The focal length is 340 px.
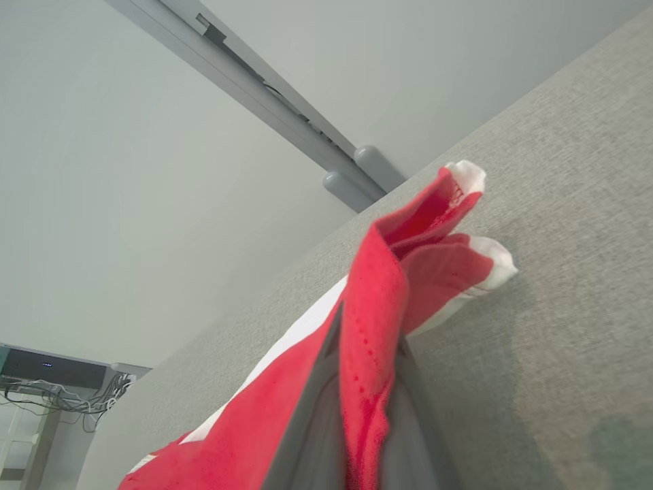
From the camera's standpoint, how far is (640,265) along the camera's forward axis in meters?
0.11

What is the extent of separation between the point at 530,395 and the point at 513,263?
0.194 feet

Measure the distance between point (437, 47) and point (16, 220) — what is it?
0.73m

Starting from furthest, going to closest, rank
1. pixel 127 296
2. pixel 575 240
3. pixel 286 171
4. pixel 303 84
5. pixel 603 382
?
pixel 127 296
pixel 286 171
pixel 303 84
pixel 575 240
pixel 603 382

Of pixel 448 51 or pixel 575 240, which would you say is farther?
pixel 448 51

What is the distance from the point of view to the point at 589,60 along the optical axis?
18.1cm

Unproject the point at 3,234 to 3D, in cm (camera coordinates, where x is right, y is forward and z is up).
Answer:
(-57.5, 63.6, 1.8)

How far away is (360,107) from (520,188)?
1.216ft

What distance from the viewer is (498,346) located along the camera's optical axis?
0.13 meters

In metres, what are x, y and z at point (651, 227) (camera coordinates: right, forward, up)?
(0.121, 0.113, 0.007)

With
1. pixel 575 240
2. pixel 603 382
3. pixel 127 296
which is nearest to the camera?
pixel 603 382

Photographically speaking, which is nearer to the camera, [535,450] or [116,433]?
[535,450]

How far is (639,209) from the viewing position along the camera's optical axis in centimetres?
11.9

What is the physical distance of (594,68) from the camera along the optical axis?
17.4 centimetres

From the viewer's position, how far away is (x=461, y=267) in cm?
14.4

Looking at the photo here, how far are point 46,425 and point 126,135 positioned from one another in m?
2.66

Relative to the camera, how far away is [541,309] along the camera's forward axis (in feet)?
0.42

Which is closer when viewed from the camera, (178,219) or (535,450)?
(535,450)

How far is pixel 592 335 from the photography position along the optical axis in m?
0.11

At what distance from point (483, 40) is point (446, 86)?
0.07 m

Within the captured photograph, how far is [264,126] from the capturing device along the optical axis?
20.23 inches

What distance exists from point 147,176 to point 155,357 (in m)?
0.71

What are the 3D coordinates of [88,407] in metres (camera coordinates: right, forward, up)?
(-1.237, 1.764, -0.844)
